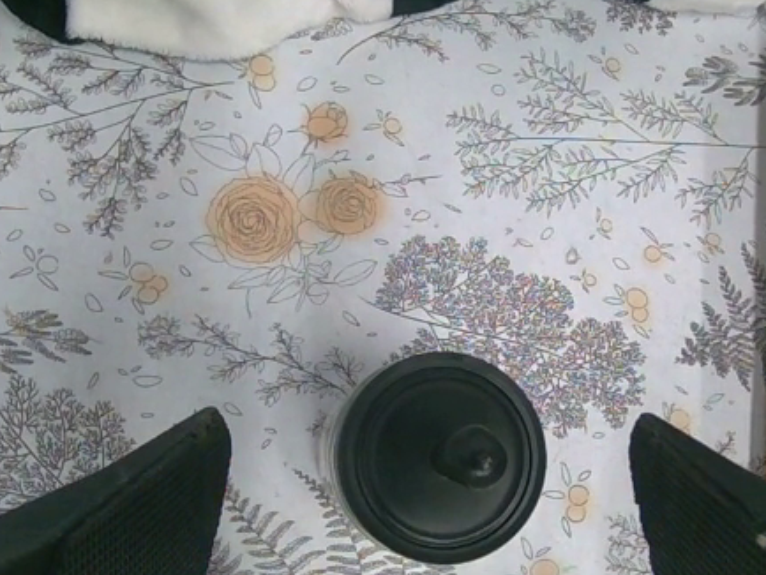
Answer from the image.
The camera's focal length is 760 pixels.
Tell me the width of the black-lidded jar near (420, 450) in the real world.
6cm
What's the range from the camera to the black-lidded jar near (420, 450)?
22cm
